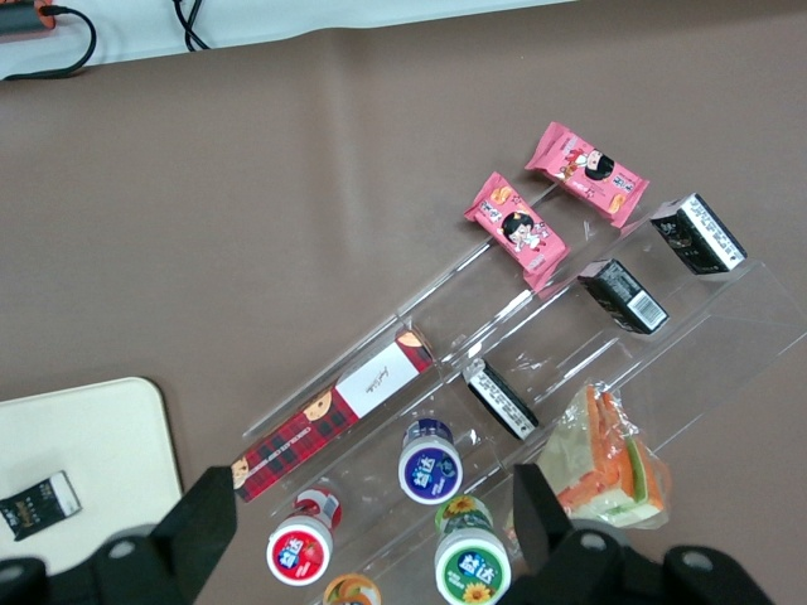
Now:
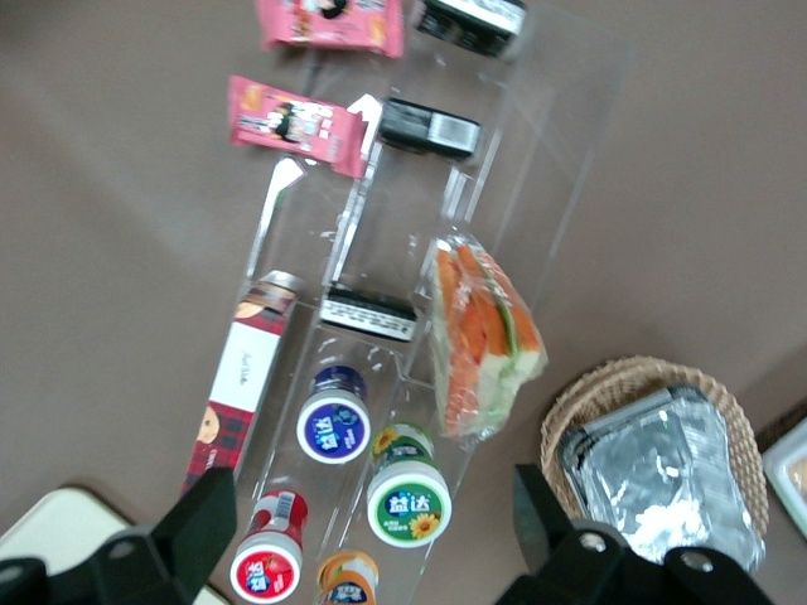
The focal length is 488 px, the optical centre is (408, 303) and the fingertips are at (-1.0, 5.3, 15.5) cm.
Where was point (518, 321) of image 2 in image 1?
[648, 479]
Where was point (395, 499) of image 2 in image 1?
[469, 558]
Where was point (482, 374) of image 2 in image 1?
[596, 500]
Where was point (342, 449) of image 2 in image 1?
[427, 491]
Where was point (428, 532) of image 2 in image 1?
[476, 601]
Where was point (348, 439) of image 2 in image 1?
[437, 486]
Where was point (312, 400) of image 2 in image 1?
[428, 439]
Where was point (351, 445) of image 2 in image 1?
[435, 493]
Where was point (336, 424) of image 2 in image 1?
[436, 468]
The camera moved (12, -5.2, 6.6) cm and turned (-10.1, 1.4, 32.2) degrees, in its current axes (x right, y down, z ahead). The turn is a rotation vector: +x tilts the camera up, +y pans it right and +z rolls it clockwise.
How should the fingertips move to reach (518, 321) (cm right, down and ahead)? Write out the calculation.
Same point in image 1: (648, 479)
Lens distortion: small
Without the rotation = (648, 479) rotated by (10.1, -1.4, -32.2) degrees = (661, 246)
Shift in x = 661 - 518 = 143 px
Pixels from centre = 661 - 408 = 253 px
Depth = (focal length * move right - pixels from centre * move ahead) / shift = (488 * 12 - 253 * 6.6) / 143 = (5856 - 1669.8) / 143 = 4186.2 / 143 = 29.3 cm
Right of the camera = (x - centre x) * depth / focal length = (518 - 408) * 29.3 / 488 = 6.6 cm
Down from the camera = (y - centre y) * depth / focal length = (321 - 303) * 29.3 / 488 = 1.1 cm
From the fingertips = (right, down, depth) - fingertips = (6.6, 1.1, 29.3) - (-1.0, 5.3, 15.5) = (7.6, -4.2, 13.8) cm
If I closed now, would that point be between the fingertips? no
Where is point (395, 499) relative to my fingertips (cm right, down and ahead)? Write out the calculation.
Same point in image 1: (469, 558)
Lens distortion: small
Without the rotation = (469, 558) rotated by (10.1, -1.4, -32.2) degrees = (549, 398)
Shift in x = 549 - 395 = 154 px
Pixels from centre = 549 - 408 = 141 px
Depth = (focal length * move right - pixels from centre * move ahead) / shift = (488 * 12 - 141 * 6.6) / 154 = (5856 - 930.6) / 154 = 4925.4 / 154 = 32.0 cm
Right of the camera: about -0.9 cm
Down from the camera: about 13.0 cm
From the fingertips = (right, down, depth) - fingertips = (-0.9, 13.0, 32.0) - (-1.0, 5.3, 15.5) = (0.1, 7.7, 16.5) cm
If I closed now, would that point be between the fingertips? no
